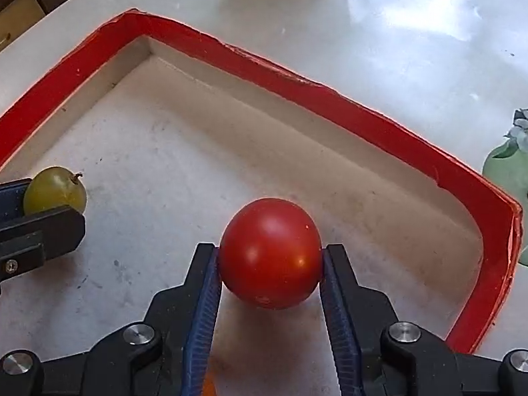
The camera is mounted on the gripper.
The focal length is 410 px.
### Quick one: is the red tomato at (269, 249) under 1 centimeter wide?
no

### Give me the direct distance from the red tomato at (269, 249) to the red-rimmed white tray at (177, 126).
My estimate is 9.3 centimeters.

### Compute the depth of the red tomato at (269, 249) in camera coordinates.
Its depth is about 11.0 centimeters.

